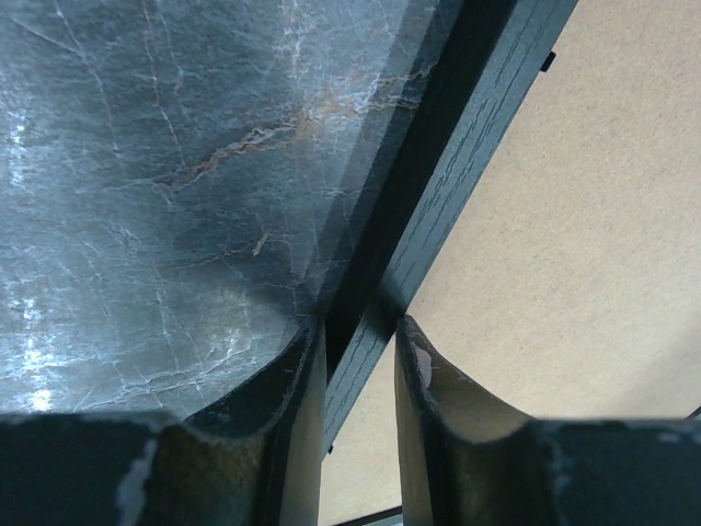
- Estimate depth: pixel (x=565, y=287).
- ~177 millimeters
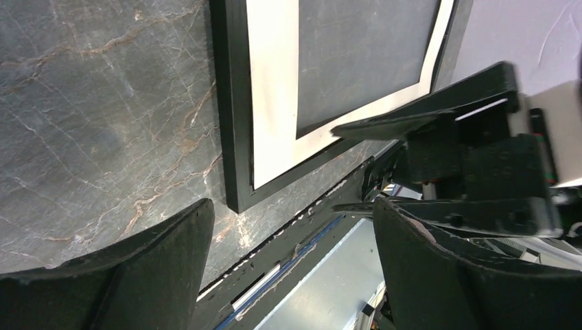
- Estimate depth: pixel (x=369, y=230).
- ~564 millimeters
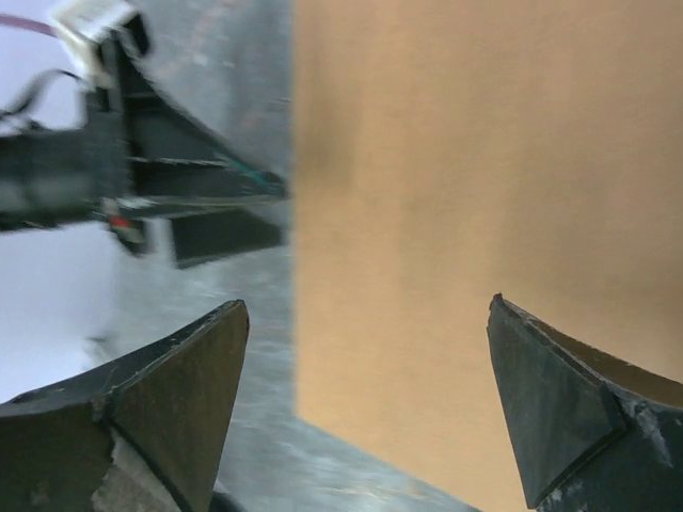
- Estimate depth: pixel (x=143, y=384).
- ~84 millimeters
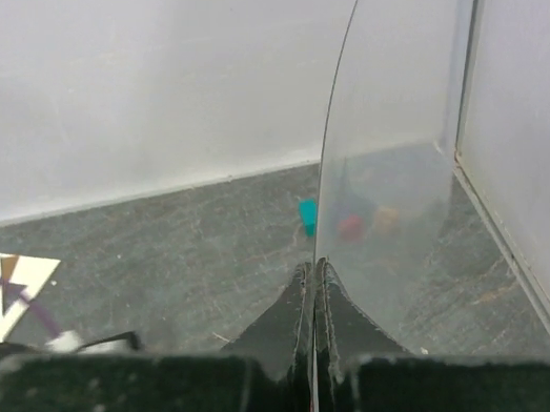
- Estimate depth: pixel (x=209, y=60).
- ~673 millimeters
